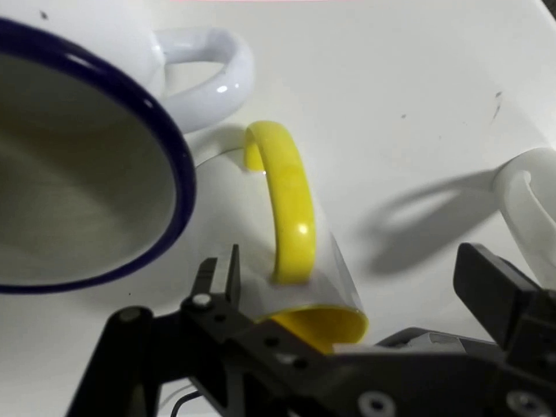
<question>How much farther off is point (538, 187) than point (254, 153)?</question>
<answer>by 5.4 cm</answer>
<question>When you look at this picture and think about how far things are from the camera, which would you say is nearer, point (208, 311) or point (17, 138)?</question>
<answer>That's point (208, 311).</answer>
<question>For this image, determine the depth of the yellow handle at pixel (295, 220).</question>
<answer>I'd estimate 14.1 cm.</answer>
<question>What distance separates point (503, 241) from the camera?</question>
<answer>Approximately 36.2 cm.</answer>
